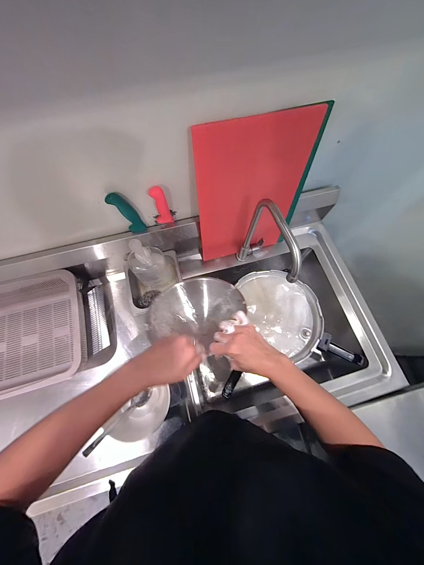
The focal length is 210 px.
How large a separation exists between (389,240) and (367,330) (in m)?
0.791

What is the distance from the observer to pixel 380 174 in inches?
40.03

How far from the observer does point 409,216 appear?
1.006m

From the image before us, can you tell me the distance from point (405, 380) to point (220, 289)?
1.900 ft

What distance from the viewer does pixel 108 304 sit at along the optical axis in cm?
67.1

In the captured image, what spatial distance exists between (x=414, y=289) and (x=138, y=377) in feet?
4.429

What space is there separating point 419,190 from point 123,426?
1423 mm

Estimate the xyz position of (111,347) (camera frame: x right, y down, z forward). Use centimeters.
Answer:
(-31.2, 20.0, 64.2)

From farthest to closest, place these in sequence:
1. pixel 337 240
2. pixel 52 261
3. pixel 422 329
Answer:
pixel 337 240
pixel 422 329
pixel 52 261

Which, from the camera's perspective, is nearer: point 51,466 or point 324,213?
point 51,466

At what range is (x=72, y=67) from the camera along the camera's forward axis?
581 millimetres

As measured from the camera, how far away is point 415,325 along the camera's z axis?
1066mm

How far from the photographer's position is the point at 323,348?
623mm

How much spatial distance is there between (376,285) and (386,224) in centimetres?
36.3

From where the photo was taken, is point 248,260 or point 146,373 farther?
point 248,260

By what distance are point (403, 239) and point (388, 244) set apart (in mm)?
87

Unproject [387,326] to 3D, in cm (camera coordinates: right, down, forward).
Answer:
(103.6, 26.2, 122.5)

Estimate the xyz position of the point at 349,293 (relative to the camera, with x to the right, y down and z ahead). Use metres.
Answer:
(0.444, 0.035, 0.671)

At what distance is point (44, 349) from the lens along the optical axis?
1.960 ft

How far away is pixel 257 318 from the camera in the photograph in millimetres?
703

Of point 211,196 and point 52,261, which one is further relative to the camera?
point 52,261

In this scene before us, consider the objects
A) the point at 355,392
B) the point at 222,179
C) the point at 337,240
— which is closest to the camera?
the point at 222,179

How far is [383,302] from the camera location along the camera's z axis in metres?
1.220
